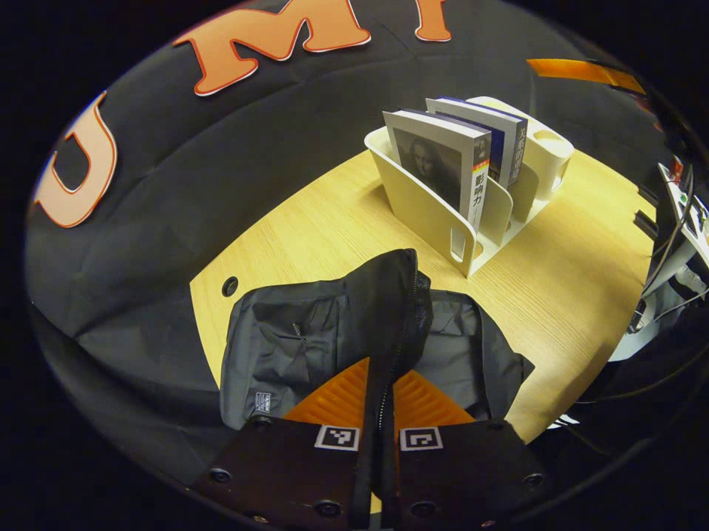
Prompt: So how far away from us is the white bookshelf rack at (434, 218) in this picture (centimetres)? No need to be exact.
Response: 30 cm

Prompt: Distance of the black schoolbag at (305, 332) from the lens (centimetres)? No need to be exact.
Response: 32 cm

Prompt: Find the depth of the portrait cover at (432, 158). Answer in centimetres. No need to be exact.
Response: 25 cm

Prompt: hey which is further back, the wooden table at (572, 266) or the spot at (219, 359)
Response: The spot at (219, 359)

